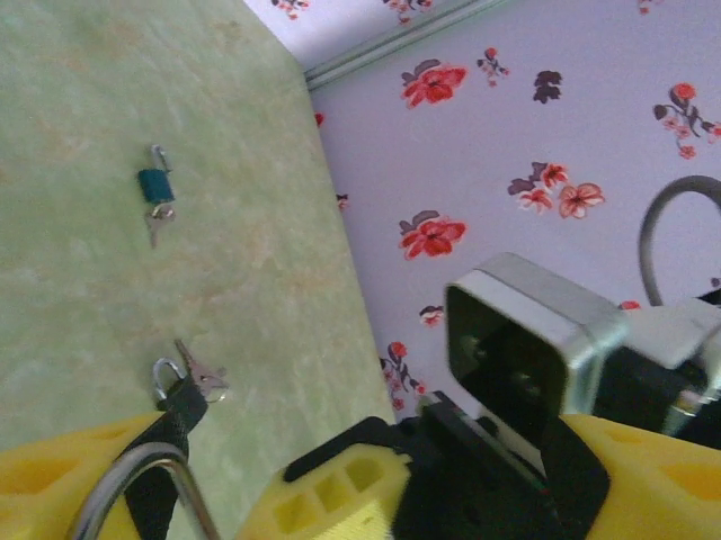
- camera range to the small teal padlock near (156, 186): 337 millimeters
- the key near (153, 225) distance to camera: 336 millimeters
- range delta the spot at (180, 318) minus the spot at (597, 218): -363 millimeters
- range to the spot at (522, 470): 139 millimeters
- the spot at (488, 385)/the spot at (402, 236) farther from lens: The spot at (402, 236)
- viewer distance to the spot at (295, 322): 501 millimeters
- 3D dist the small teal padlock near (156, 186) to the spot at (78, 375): 154 millimeters
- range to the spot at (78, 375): 244 millimeters
